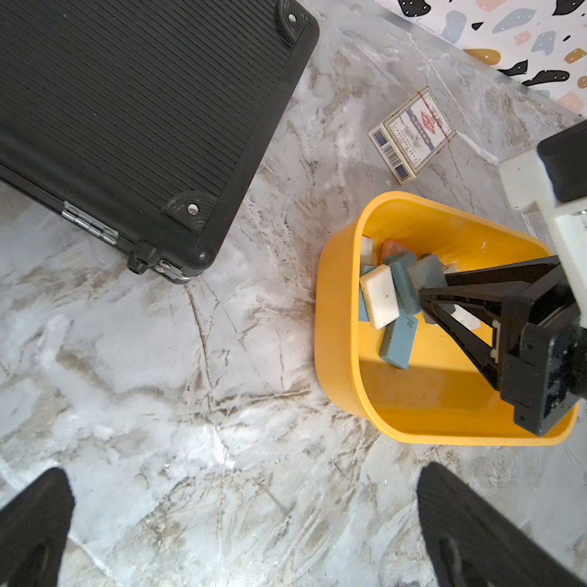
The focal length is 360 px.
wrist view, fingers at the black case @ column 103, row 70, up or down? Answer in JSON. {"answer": "up"}
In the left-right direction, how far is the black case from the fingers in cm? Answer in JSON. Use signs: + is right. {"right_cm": -7.7}
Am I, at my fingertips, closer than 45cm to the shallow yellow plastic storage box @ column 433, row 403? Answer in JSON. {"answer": true}
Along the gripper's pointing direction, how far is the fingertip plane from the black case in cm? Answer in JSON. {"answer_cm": 16.1}
